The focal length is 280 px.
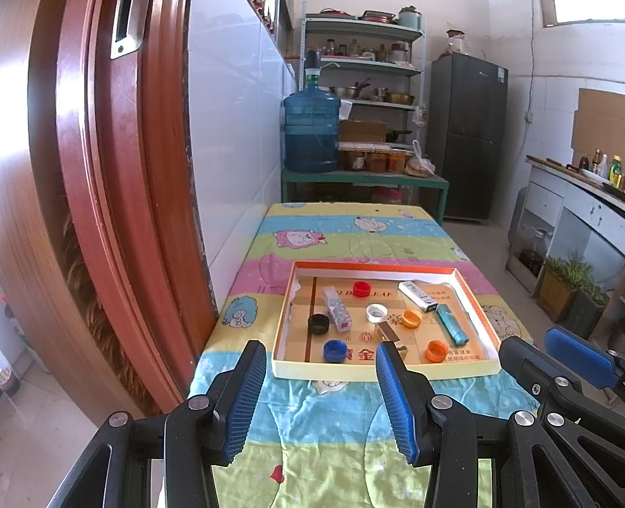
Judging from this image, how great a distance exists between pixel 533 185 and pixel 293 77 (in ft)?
5.36

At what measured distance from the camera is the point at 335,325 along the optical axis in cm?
39.1

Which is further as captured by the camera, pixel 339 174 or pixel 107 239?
pixel 339 174

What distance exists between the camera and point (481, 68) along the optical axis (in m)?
1.63

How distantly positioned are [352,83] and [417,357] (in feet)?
8.30

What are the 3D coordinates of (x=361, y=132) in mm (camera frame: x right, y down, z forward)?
(238, -608, 1316)

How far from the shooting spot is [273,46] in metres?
0.79

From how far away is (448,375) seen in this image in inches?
11.71

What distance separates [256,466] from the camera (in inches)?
8.33

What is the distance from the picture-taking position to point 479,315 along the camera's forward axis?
1.230ft

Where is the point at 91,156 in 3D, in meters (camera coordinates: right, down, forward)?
(-0.224, -0.104, 0.212)

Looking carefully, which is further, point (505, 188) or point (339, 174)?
point (505, 188)

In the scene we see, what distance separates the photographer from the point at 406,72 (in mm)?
1996

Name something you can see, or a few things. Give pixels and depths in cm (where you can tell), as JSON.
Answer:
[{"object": "blue lighter", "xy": [453, 324], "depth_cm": 37.3}, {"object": "clear plastic box", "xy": [336, 306]}, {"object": "dark fridge", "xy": [467, 138], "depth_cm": 195.1}, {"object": "white box", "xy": [417, 296], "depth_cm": 43.5}, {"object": "blue water jug", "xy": [312, 135]}, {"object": "shallow cardboard tray", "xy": [355, 371], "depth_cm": 29.6}]

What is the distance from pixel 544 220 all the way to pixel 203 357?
1700mm

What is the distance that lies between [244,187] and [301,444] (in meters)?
0.50

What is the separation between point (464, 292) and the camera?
1.416ft
